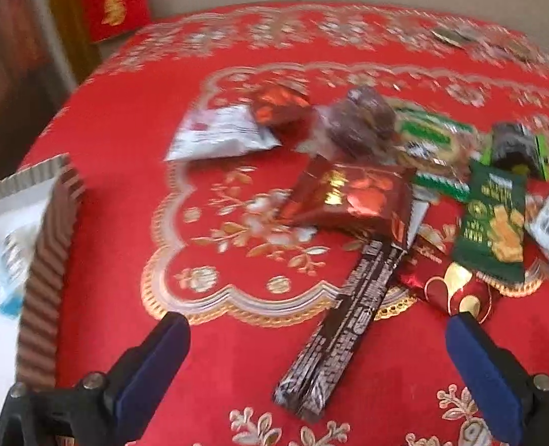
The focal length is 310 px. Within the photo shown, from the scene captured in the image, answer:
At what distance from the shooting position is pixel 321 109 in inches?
7.17

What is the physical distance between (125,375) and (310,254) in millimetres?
123

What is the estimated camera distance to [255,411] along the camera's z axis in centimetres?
12.8

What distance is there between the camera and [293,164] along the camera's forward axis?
21.7 cm

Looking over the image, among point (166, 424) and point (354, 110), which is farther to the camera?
point (354, 110)

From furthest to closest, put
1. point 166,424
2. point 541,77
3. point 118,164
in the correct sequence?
point 541,77 → point 118,164 → point 166,424

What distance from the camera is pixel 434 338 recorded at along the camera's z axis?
13.8 centimetres

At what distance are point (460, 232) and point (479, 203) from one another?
0.095ft

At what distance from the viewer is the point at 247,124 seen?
218 mm

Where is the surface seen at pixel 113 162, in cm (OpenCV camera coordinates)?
(-14.3, -5.2, 24.3)

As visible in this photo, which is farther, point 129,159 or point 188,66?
point 188,66

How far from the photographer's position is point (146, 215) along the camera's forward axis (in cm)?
20.3

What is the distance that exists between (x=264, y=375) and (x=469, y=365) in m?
0.09

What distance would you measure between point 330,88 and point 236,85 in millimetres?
94

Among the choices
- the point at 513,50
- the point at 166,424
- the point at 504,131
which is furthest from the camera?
the point at 513,50

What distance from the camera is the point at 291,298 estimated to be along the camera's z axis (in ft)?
0.53

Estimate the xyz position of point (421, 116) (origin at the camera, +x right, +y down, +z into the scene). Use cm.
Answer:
(11.1, -8.3, 20.8)

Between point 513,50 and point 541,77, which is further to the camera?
point 513,50

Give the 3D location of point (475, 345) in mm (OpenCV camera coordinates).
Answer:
(61, 39, 76)

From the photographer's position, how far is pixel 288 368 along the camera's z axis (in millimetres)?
138

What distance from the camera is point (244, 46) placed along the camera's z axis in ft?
1.16

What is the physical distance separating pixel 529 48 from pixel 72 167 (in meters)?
0.73

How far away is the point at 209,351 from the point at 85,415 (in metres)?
0.10
